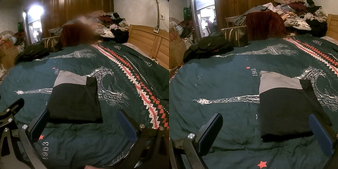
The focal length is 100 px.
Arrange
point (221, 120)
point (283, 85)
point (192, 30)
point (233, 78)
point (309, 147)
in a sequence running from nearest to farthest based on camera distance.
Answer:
point (221, 120) → point (309, 147) → point (283, 85) → point (233, 78) → point (192, 30)

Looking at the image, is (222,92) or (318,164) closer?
(318,164)

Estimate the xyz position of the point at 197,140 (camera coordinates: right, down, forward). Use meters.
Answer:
(-0.049, 0.045, 0.065)

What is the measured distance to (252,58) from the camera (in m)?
0.79

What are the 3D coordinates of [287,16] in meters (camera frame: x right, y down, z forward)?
(0.506, -1.101, 1.297)

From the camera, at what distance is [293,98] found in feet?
1.25

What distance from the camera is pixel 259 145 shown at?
28.6 centimetres

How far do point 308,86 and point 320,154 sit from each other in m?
0.33

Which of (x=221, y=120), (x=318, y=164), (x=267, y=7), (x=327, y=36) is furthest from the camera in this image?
(x=267, y=7)

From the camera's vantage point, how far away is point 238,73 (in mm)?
631

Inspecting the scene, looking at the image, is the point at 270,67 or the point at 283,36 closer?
the point at 270,67

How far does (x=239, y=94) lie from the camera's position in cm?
48.4

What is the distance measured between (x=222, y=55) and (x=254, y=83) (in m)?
0.57

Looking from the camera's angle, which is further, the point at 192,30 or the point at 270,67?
the point at 192,30

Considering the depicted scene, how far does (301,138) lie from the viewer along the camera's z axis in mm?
272

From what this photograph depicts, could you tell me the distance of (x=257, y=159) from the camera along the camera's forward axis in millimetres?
248

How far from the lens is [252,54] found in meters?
0.86

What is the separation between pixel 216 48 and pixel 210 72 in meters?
0.36

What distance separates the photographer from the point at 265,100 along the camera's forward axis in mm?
407

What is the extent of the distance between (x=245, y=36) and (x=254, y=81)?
737 millimetres

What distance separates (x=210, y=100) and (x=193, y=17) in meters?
2.25

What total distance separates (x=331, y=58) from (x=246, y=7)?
1760 mm

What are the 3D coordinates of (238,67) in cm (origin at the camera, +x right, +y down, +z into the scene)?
(-10.7, -12.2, 69.8)
